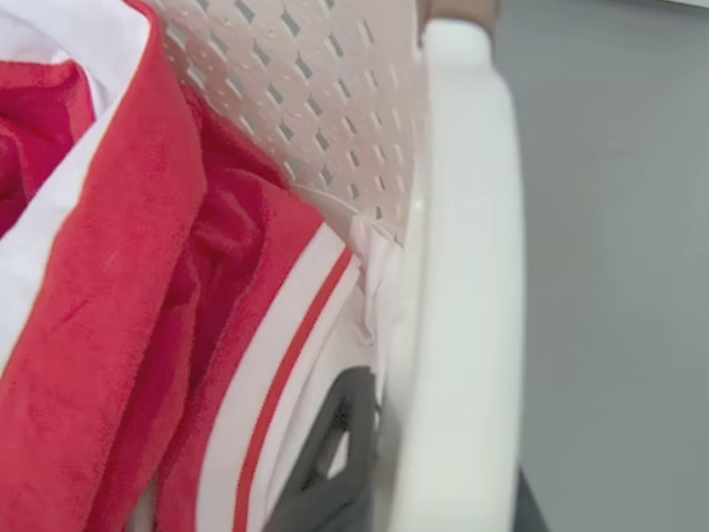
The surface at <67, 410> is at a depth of 4.4in.
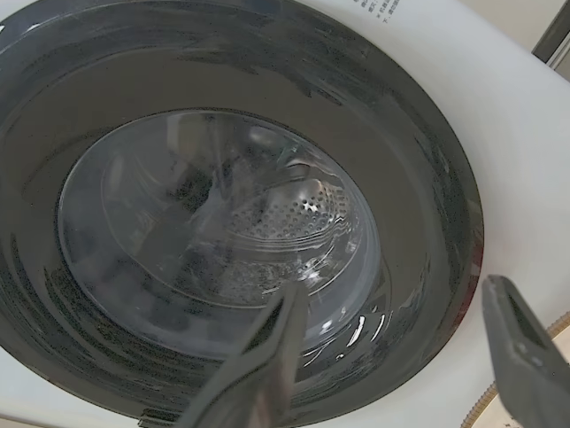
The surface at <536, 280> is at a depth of 18.5in.
